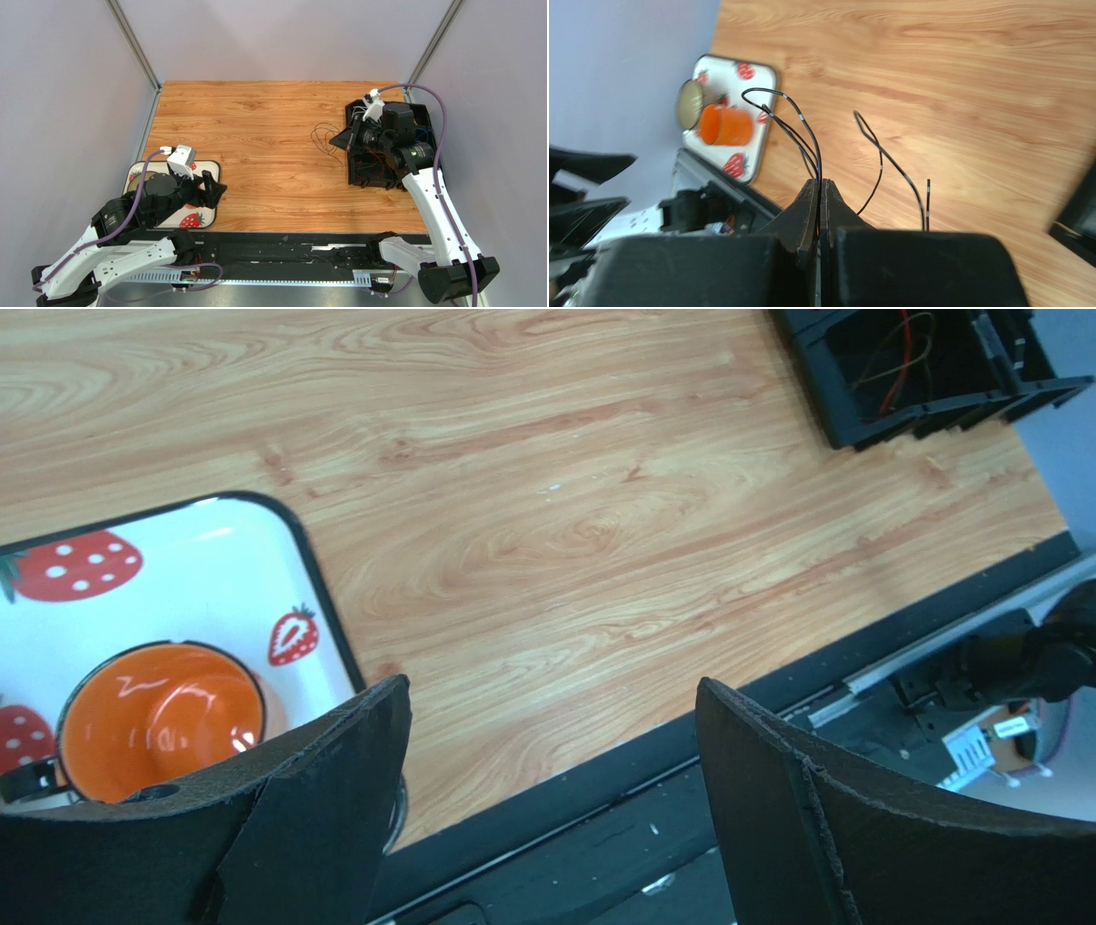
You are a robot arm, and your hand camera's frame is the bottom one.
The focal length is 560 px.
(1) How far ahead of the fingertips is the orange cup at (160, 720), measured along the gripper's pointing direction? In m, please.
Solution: The orange cup at (160, 720) is 0.085 metres ahead.
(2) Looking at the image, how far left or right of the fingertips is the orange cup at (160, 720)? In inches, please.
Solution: Maybe 9.4 inches to the left.
